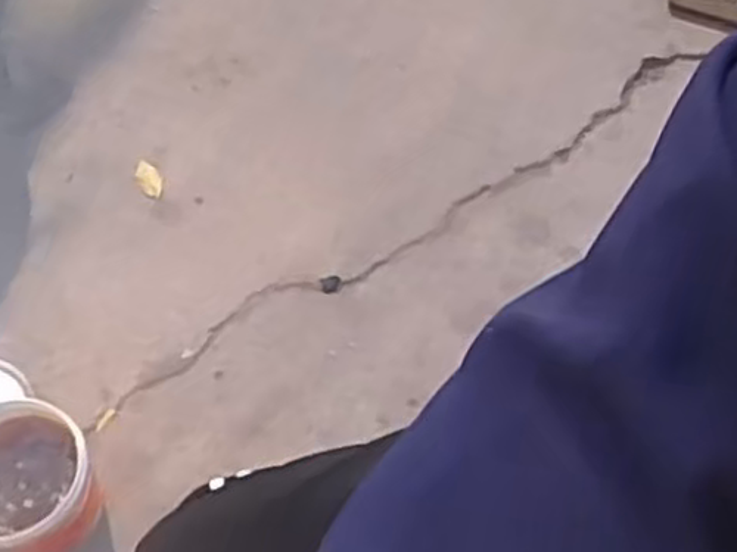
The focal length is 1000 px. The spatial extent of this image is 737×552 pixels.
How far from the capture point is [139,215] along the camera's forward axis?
1.110 meters

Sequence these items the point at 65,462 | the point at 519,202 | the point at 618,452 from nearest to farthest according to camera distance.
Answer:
the point at 618,452 < the point at 65,462 < the point at 519,202

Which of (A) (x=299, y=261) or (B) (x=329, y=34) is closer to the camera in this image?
(A) (x=299, y=261)

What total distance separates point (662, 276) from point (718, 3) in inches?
44.66

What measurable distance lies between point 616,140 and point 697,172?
0.963 metres

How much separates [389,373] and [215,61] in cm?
46.7

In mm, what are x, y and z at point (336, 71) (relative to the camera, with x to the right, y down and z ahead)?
(-40, -257, 1236)

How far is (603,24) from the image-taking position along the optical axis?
4.122 ft

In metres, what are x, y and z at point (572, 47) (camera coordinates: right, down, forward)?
(0.258, -0.288, 1.238)

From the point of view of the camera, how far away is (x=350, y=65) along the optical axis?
1.240 metres

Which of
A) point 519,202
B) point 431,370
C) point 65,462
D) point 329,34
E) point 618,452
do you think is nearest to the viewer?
point 618,452

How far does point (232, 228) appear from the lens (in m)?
1.105

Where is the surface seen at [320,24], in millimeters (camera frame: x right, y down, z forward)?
(-61, -322, 1258)

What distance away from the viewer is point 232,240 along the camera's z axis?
1097mm

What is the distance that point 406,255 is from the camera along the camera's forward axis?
1.085 meters

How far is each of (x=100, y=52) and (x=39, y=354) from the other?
0.442m

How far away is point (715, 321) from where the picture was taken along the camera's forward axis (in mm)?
218

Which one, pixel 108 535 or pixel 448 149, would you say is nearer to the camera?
pixel 108 535

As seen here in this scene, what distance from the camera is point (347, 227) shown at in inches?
43.53

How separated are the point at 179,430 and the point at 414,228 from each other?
330 mm

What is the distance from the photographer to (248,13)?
1.253m

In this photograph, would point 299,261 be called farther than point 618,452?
Yes

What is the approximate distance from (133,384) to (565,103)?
59.3 centimetres
